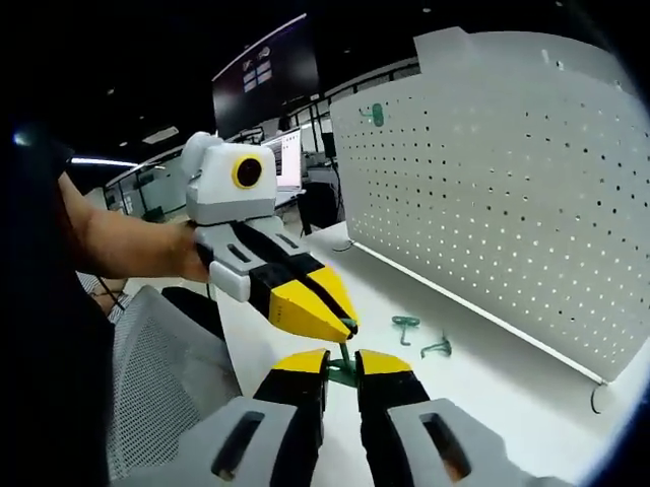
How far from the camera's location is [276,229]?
17.8 centimetres

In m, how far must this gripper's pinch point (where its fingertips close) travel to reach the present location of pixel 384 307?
0.246

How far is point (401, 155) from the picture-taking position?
33.0 centimetres

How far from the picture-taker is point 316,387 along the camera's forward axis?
68 millimetres

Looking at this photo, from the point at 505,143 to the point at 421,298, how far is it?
0.949ft

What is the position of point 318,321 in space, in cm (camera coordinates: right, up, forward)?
(-1.0, -3.8, 10.9)

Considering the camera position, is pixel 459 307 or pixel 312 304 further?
pixel 459 307

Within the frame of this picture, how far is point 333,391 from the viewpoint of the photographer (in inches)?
9.18

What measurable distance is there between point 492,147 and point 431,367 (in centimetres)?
29.7

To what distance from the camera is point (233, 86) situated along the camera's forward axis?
2.046 feet

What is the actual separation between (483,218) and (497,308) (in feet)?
0.483

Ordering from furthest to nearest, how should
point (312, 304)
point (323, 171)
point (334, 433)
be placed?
point (323, 171)
point (334, 433)
point (312, 304)

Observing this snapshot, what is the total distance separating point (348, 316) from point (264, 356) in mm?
250

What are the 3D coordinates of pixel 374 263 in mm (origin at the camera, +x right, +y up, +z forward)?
(84, -33, 490)

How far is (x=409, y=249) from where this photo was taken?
0.405 m

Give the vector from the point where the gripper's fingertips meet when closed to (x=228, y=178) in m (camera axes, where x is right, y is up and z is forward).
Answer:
(-0.092, 0.108, 0.010)

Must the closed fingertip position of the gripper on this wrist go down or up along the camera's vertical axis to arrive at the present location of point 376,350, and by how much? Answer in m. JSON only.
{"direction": "down", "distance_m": 0.092}

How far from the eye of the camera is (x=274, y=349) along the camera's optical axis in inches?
12.04

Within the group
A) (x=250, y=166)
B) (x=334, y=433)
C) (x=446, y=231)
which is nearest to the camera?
(x=250, y=166)

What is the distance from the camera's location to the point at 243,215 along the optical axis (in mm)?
164

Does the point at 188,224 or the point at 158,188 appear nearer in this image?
the point at 188,224

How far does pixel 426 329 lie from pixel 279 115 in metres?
0.747

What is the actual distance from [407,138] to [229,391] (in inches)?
19.14

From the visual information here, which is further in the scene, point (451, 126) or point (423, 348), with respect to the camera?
point (423, 348)

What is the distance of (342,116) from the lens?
410 mm

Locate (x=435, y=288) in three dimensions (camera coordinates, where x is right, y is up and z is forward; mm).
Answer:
(185, -75, 374)

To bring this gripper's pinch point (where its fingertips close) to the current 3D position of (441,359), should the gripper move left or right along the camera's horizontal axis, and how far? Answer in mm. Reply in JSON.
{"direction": "right", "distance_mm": 132}
